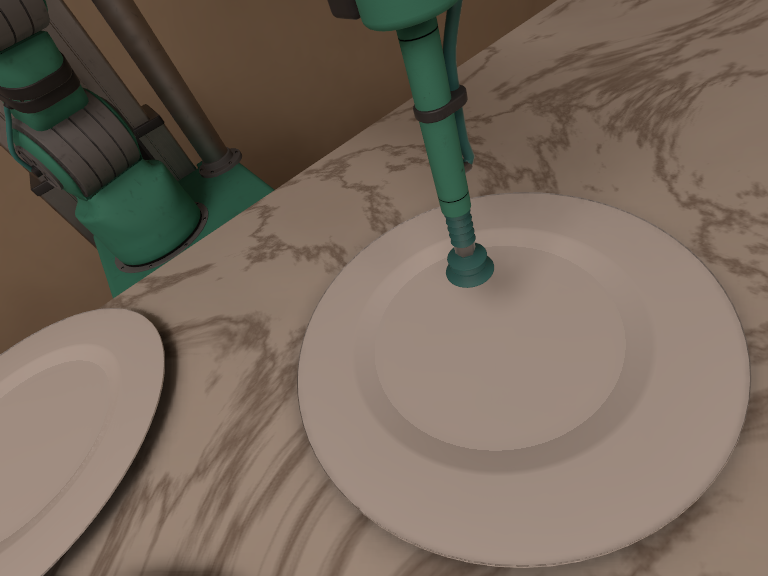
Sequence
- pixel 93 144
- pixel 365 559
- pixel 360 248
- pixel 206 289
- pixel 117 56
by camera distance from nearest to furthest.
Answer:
pixel 365 559 → pixel 360 248 → pixel 206 289 → pixel 93 144 → pixel 117 56

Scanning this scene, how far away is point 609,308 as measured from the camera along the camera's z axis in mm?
320

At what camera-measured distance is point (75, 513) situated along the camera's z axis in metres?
0.33

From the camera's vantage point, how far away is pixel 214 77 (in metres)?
1.47

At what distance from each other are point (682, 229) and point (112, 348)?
0.56 m

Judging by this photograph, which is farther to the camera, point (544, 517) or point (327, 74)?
point (327, 74)

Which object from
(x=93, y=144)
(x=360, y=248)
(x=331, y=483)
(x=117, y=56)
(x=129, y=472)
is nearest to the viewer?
(x=331, y=483)

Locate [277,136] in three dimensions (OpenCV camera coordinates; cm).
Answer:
(-42.1, -59.9, 169.5)

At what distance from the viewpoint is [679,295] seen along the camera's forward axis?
0.30 metres

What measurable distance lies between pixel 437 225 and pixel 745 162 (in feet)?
0.90

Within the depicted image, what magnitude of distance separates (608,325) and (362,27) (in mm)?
1751

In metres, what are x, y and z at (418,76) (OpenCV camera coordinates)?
(0.016, -0.095, 0.193)

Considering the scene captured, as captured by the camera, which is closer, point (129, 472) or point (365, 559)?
point (365, 559)

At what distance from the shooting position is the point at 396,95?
6.308 ft

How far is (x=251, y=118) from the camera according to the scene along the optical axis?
1605 millimetres

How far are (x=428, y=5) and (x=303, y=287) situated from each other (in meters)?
0.32

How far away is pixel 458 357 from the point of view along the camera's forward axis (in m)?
0.33

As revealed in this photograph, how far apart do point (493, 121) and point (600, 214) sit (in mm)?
236

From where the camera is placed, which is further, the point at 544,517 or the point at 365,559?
the point at 365,559

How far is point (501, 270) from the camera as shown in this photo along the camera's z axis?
376mm

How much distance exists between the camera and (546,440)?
0.893 ft

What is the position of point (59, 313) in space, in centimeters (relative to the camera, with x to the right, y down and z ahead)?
(-116.3, 9.1, 153.6)

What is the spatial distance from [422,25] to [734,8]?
2.060ft
